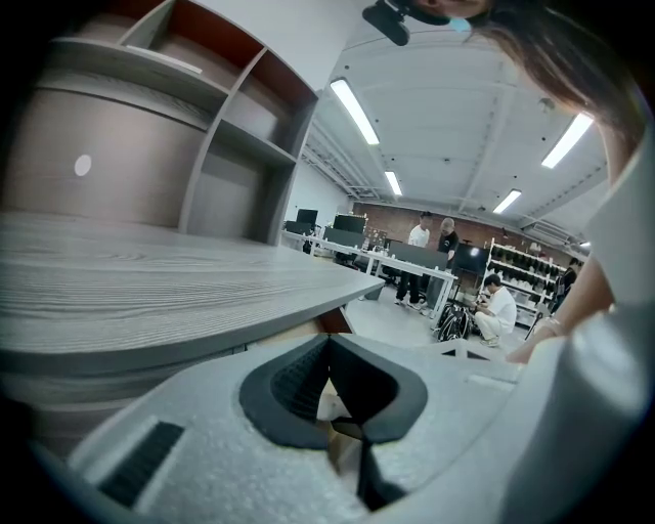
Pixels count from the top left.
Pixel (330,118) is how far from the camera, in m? 2.13 m
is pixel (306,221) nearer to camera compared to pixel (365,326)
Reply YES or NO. NO
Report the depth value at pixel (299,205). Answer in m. 3.95 m
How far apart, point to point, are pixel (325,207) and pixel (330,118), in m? 2.73 m
